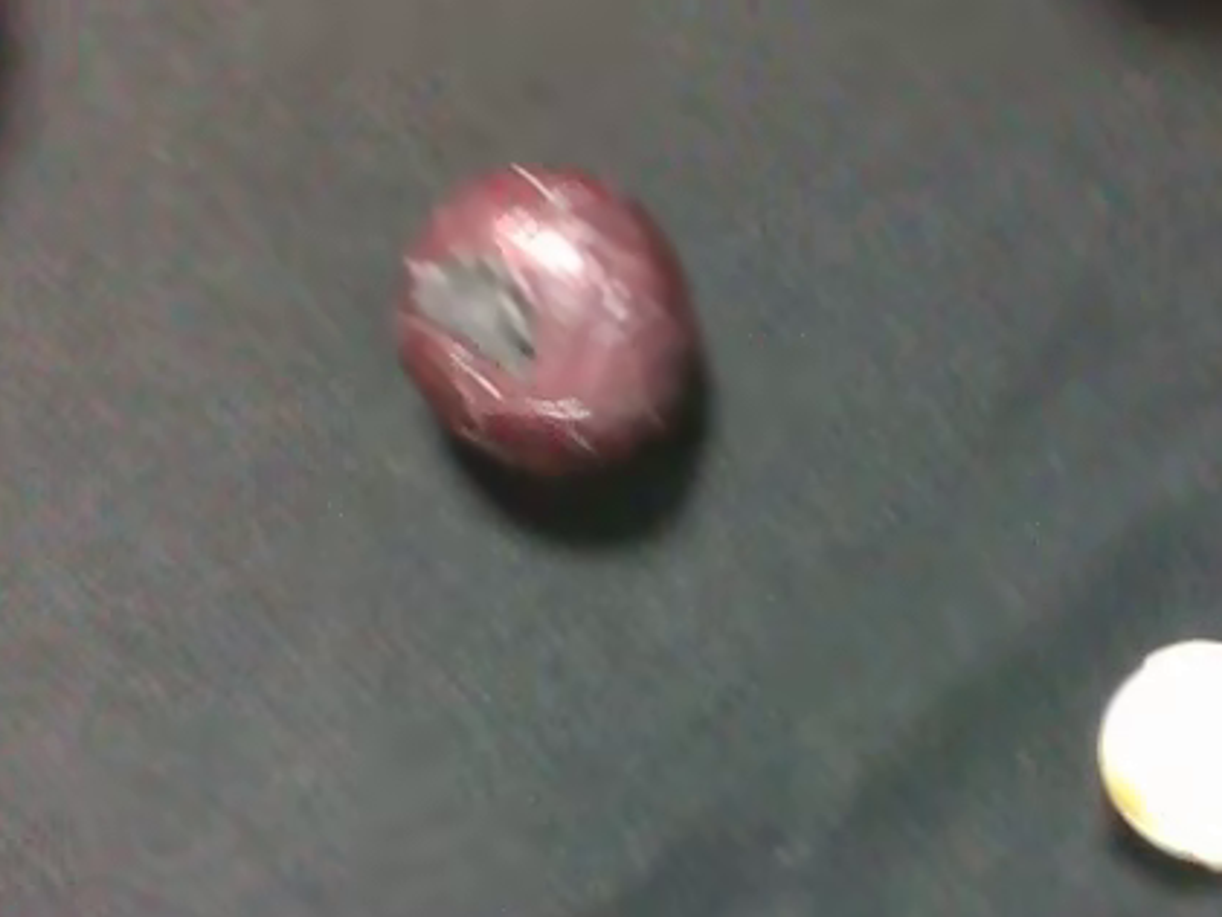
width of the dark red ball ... 2.3 inches
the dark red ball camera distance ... 13.3 inches
